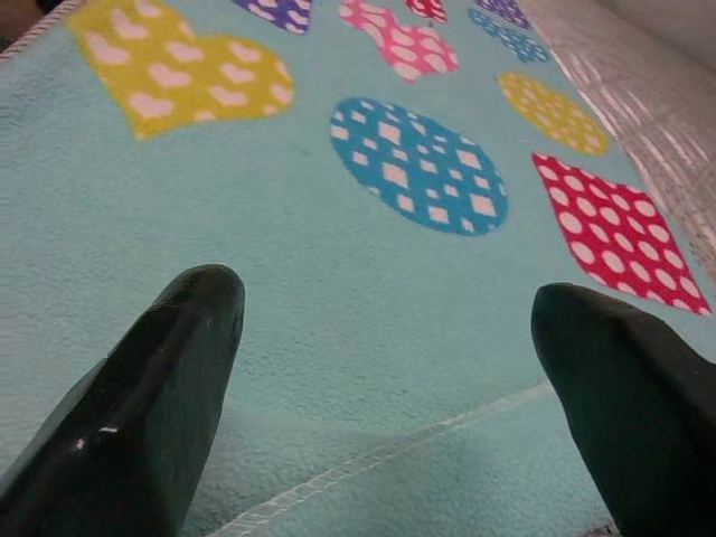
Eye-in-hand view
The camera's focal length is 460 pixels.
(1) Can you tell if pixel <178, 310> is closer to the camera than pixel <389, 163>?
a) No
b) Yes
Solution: b
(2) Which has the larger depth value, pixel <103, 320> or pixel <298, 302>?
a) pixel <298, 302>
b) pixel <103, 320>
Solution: a
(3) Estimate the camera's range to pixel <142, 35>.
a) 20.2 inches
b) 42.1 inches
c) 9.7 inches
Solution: c
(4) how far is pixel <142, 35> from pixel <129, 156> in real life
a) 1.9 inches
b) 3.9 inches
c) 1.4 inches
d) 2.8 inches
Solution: b
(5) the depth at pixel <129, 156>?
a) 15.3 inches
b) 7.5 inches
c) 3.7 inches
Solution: b
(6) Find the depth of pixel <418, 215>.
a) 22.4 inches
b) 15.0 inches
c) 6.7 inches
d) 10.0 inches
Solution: d
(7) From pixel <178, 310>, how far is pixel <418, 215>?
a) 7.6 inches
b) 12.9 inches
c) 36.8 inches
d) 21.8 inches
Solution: a
